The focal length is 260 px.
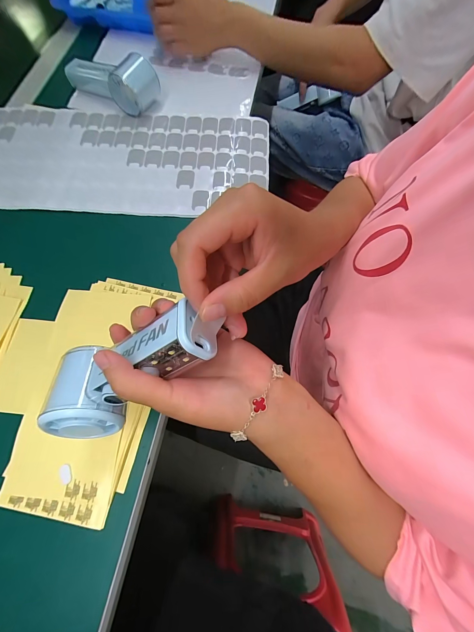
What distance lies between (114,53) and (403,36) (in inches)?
17.82

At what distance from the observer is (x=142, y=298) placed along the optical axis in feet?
1.046

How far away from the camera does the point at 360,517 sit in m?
0.199

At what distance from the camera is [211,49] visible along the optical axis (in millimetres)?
463

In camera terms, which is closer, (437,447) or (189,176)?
(437,447)

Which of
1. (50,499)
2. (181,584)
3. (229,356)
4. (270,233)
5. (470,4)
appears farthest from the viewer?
(181,584)

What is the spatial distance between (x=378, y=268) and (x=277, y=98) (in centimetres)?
73.1

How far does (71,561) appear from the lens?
0.239 metres

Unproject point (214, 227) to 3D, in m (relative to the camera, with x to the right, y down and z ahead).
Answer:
(-0.012, -0.046, 0.138)

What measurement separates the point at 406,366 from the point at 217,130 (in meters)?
0.421

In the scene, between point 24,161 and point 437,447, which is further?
point 24,161

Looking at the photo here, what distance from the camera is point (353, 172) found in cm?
32.9

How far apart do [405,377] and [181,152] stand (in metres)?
0.416

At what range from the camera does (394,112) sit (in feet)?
1.696

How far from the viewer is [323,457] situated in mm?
183

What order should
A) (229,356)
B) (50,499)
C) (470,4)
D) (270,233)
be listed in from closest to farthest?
(270,233) < (229,356) < (50,499) < (470,4)

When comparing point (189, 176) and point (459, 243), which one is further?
point (189, 176)

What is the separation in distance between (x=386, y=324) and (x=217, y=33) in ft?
1.788

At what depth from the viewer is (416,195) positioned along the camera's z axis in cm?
19.1

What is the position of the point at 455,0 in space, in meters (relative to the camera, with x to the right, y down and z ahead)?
(0.266, -0.384, 0.319)

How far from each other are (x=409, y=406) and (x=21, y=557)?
0.361 m

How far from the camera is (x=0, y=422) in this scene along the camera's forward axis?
10.97 inches

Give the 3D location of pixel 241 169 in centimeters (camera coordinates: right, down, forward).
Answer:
(0.7, -21.6, 38.8)
